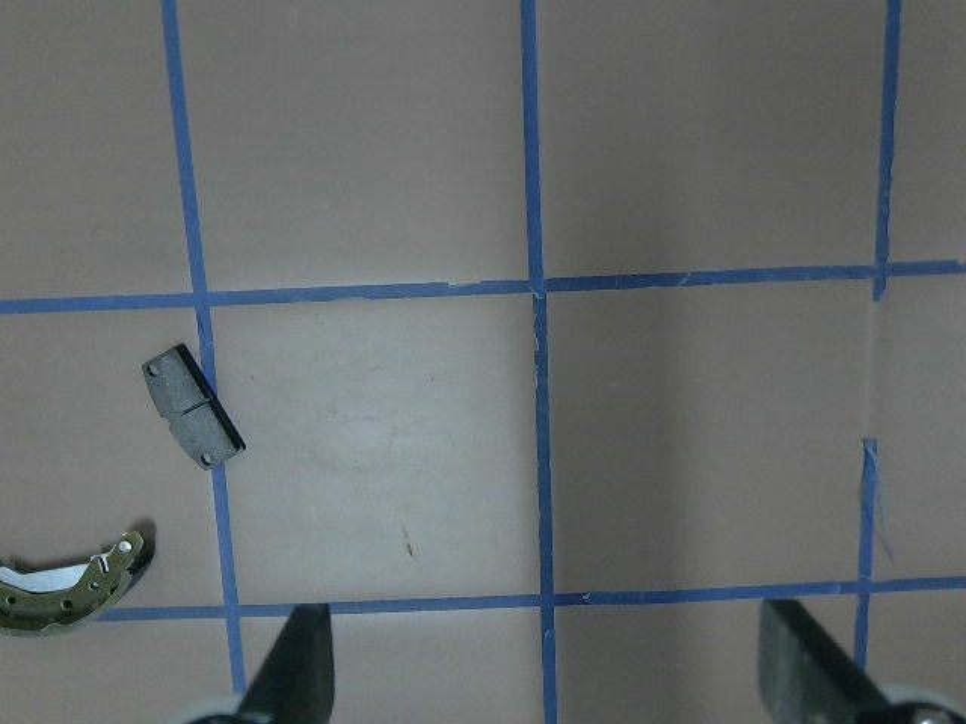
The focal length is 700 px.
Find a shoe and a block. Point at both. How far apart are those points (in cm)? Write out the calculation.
Shoe: at (68, 590), depth ~ 51.3 cm
Block: at (190, 409), depth ~ 50.2 cm
Offset across the image ~ 16.5 cm
Depth offset = 51.3 - 50.2 = 1.1 cm
Total distance = sqrt(offset across the image**2 + depth offset**2) = sqrt(16.5**2 + 1.1**2) = 16.5 cm
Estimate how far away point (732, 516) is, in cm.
52.3
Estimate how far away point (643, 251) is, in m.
0.492
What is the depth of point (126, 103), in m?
0.479
